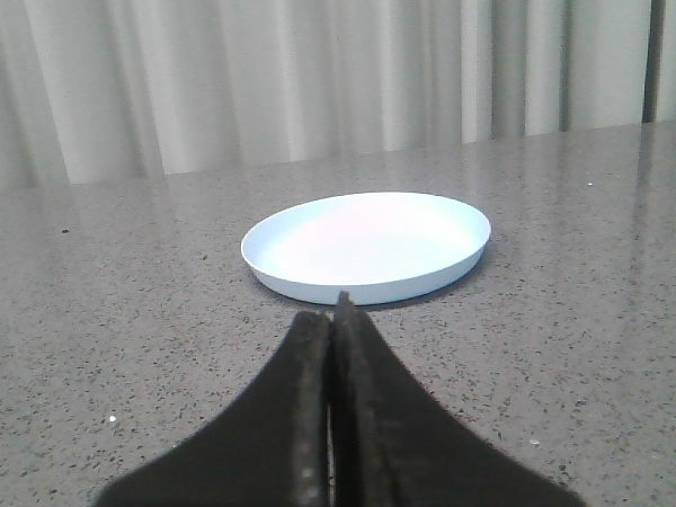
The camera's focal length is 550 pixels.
Is a plate in the frame? Reply YES or NO.
YES.
From the camera, how far is point (132,381)? Round it. Reply in plain English.
Roughly 30 cm.
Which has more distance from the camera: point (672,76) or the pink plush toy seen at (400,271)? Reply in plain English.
I can't spot any pink plush toy.
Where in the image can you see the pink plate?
I can't spot any pink plate.
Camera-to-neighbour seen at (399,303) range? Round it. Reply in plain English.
I don't see any neighbour in this image.
What distance separates point (498,138) from point (50,119)? Round it. Reply in plain English.
Best guess: 60 cm.
